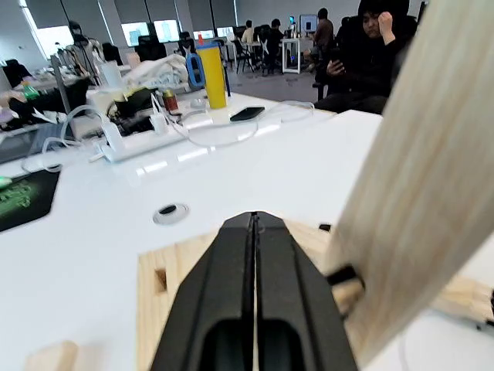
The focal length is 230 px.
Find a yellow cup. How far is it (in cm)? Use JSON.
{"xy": [208, 59], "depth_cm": 83.8}
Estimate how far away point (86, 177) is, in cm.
54.0
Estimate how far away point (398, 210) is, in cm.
8.7
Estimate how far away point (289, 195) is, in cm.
39.2
